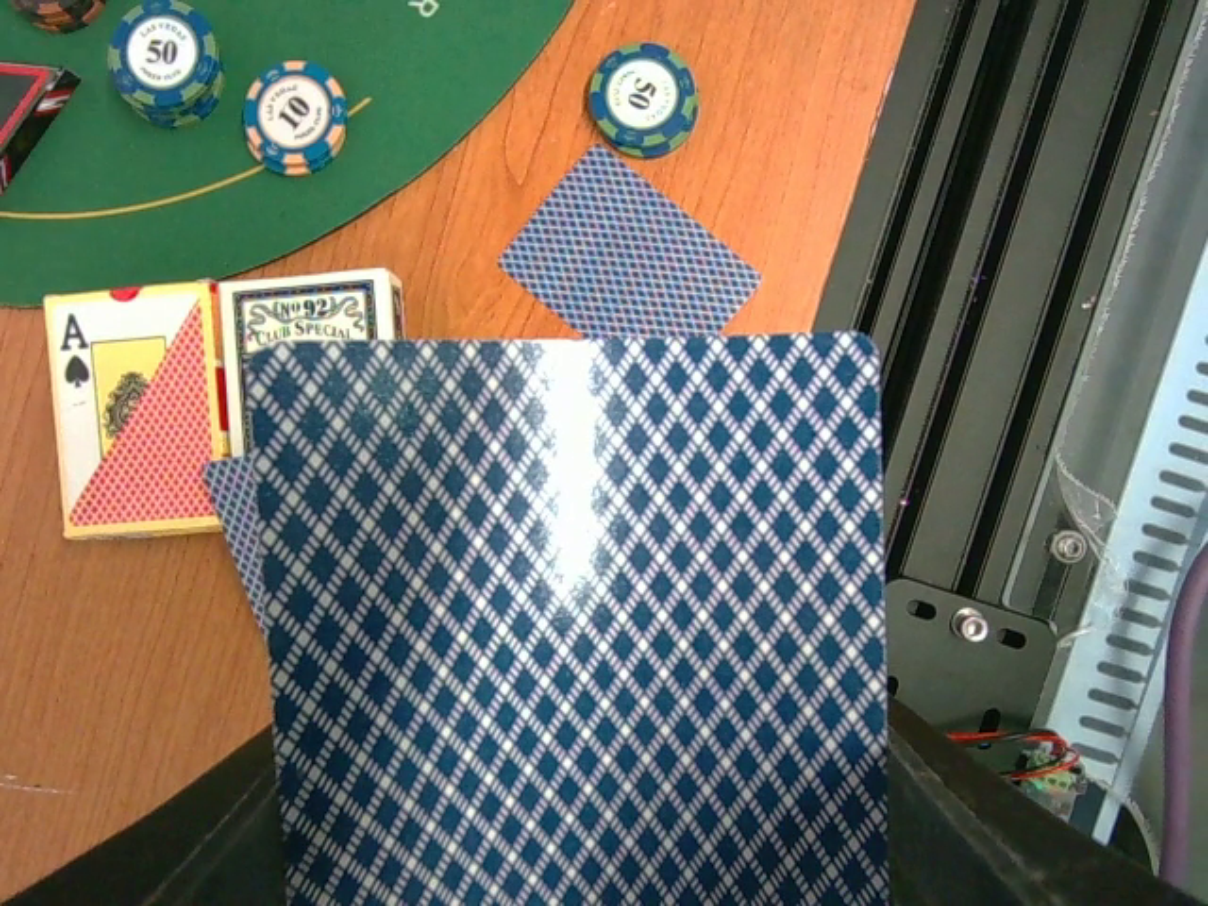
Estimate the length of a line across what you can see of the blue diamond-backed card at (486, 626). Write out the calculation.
True size ≈ 5.8 cm
Edges: (269, 630), (884, 619)
Apparent size = √((884 - 269)² + (630 - 619)²) = 615 px
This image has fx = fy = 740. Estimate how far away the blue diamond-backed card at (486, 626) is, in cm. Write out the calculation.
Depth = focal length · true size / apparent size = 740 · 5.8 / 615 = 7.0 cm
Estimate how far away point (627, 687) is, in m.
0.07
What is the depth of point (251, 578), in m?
0.28
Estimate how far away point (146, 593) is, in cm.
29.3
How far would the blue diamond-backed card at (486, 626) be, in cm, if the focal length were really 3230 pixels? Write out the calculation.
Depth = focal length · true size / apparent size = 3230 · 5.8 / 615 = 30.5 cm
